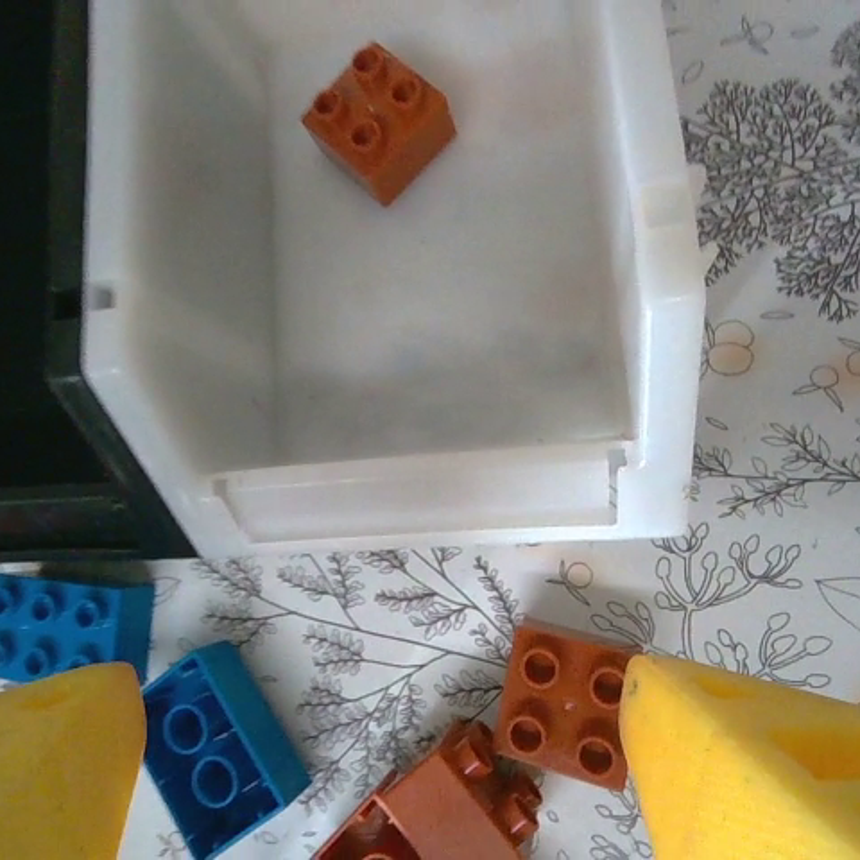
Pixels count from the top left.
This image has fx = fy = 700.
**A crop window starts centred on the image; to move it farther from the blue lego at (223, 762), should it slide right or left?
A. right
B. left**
A.

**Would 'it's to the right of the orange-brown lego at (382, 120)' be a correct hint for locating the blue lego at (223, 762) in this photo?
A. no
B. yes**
A.

